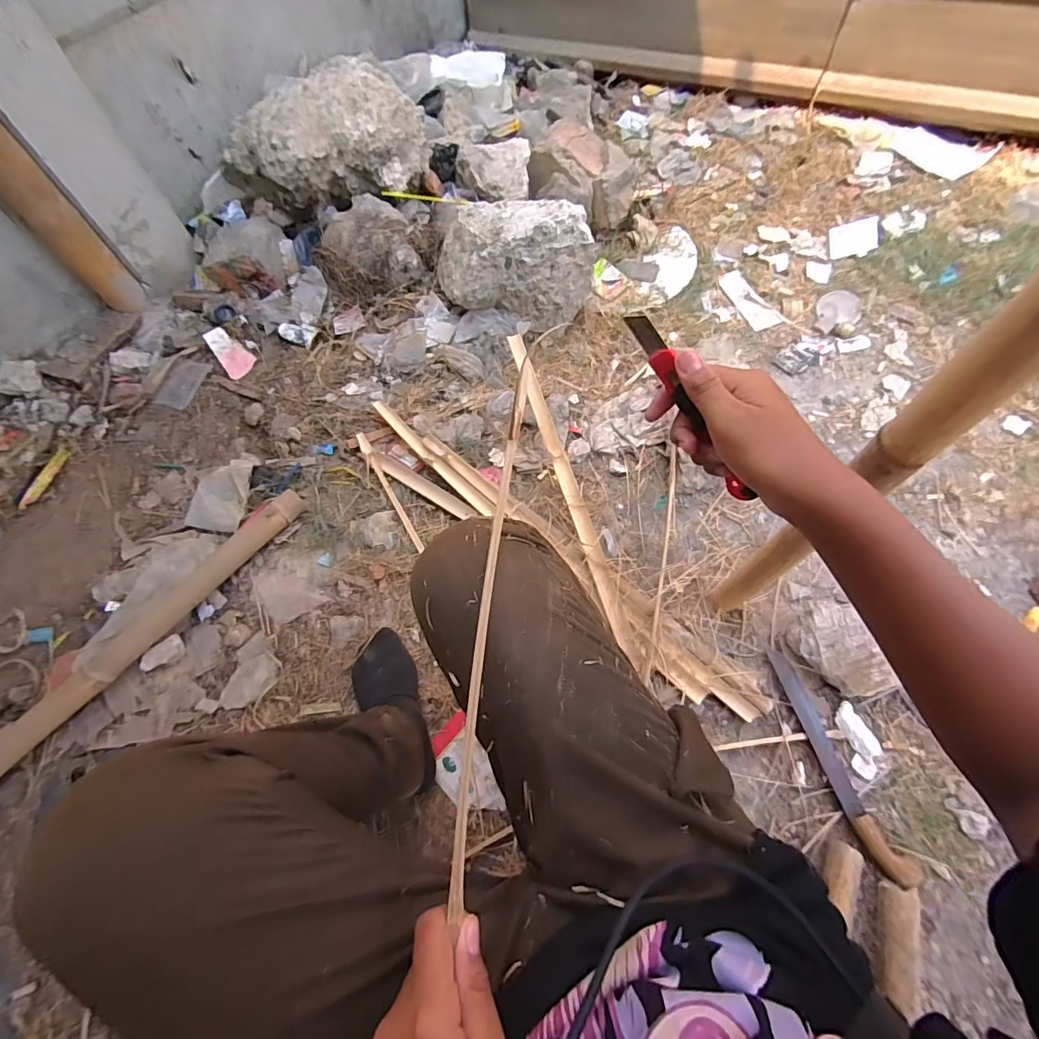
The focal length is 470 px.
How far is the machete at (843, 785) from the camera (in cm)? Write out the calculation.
Opposite edges: (767, 655), (912, 889)
True size ≈ 40.6 cm
Size in the image = sqrt((912 - 767)^2 + (889 - 655)^2) = 275 px
Depth = focal length * true size / size in the image = 470 * 40.6 / 275 = 69.4 cm
